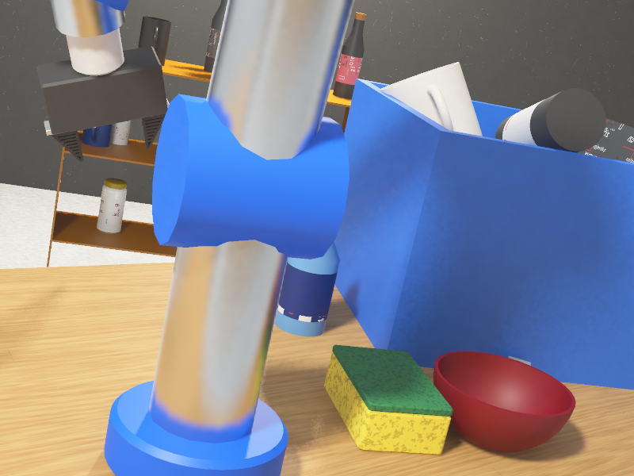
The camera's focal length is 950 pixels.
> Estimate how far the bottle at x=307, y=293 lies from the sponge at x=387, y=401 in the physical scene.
20 cm
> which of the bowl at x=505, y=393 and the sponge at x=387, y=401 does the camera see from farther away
the bowl
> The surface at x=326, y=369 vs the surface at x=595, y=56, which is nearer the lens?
the surface at x=326, y=369
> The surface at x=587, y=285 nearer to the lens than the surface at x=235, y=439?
no
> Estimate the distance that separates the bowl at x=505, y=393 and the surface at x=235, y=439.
29 cm
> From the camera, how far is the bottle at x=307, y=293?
88 cm
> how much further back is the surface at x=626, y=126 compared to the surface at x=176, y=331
43 cm
